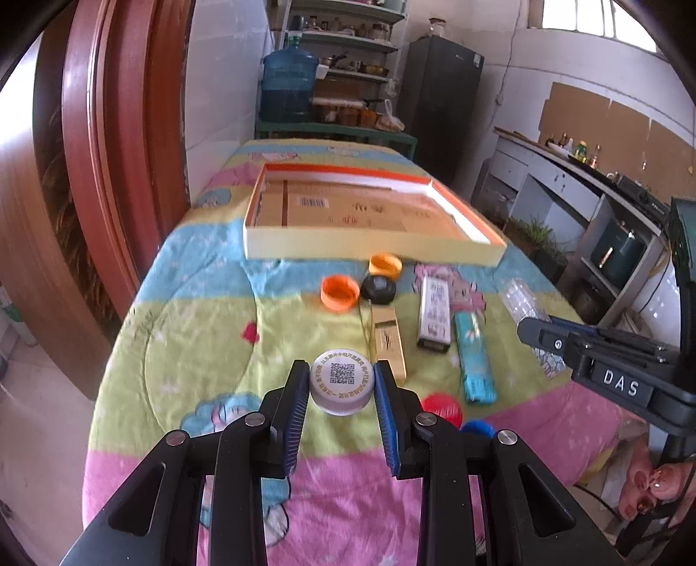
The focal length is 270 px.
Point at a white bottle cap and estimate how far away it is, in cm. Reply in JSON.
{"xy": [342, 382], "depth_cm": 11.3}
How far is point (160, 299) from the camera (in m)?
0.185
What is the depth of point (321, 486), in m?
0.112
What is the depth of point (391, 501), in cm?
10.8
